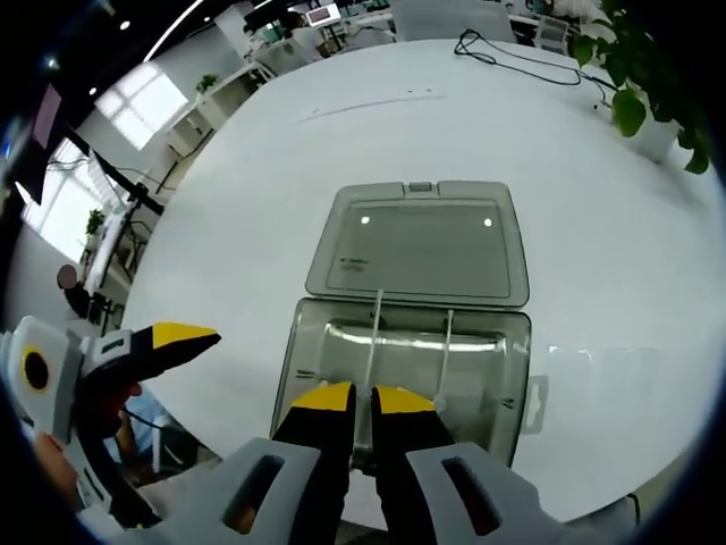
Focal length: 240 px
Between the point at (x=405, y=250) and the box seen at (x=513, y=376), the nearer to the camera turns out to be the box seen at (x=513, y=376).
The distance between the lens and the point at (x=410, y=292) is 6.6 in.
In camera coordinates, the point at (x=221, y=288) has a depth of 10.7 in.
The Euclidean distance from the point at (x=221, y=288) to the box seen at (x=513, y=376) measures 12.6 in.
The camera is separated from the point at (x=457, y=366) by 6.3 in.
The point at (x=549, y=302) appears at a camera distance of 6.0 in.
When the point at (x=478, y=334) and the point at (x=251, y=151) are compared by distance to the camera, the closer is the point at (x=478, y=334).
